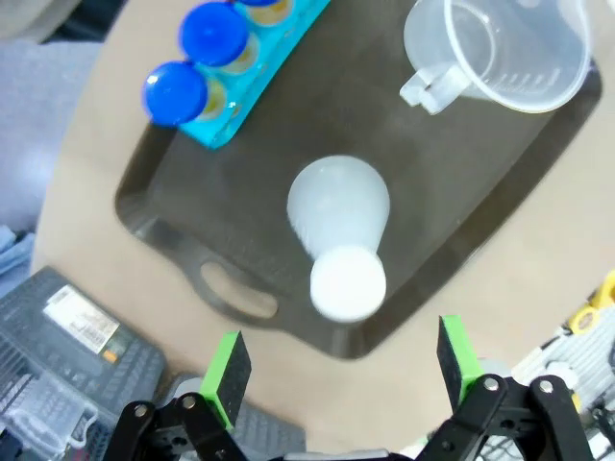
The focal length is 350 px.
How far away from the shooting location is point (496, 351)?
377 millimetres

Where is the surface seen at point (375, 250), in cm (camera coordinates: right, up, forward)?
(3.5, -0.8, 18.9)

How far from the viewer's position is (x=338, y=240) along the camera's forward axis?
0.589 ft

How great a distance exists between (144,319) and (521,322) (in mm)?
448

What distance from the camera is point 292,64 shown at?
0.819 feet

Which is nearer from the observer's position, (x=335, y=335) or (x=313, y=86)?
(x=313, y=86)

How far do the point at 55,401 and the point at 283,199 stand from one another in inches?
17.42

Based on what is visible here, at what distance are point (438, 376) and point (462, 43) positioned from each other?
370 mm

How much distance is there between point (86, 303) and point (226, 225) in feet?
0.704

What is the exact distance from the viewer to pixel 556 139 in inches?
9.64

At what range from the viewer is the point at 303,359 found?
385 millimetres

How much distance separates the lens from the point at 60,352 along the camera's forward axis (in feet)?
0.909

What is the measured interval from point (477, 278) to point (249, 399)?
31.8 cm

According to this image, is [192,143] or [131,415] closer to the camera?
[131,415]

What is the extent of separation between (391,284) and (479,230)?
0.326ft

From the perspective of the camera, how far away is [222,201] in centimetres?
30.2

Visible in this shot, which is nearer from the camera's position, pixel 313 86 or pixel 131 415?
pixel 131 415

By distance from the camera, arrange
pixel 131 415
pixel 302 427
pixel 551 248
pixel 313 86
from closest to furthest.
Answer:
1. pixel 131 415
2. pixel 313 86
3. pixel 551 248
4. pixel 302 427

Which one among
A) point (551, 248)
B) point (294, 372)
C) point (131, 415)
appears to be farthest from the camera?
point (294, 372)

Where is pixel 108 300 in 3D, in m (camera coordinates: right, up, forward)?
(-0.243, -0.076, 0.365)

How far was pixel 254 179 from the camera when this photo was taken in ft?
0.958

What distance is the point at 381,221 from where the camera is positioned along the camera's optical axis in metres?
0.236

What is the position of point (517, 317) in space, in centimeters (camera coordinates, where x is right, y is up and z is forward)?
(24.3, -9.5, 35.4)
